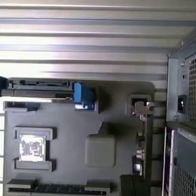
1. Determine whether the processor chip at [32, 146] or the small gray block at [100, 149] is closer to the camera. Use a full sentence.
When the processor chip at [32, 146] and the small gray block at [100, 149] are compared by distance to the camera, the closer is the small gray block.
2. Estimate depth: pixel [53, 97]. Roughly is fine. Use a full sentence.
From the viewpoint of this photo, pixel [53, 97] is 0.23 m away.
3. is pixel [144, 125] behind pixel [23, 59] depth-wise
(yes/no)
no
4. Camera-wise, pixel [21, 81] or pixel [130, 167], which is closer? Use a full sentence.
Of pixel [21, 81] and pixel [130, 167], the shallower in depth is pixel [21, 81].
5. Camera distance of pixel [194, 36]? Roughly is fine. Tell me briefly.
The photo places pixel [194, 36] at a depth of 0.24 m.
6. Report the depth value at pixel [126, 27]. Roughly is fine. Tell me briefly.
The distance between the lens and pixel [126, 27] is 0.38 m.
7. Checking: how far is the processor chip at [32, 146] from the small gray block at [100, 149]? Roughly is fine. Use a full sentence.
As the crow flies, the processor chip at [32, 146] to the small gray block at [100, 149] is 0.16 m.
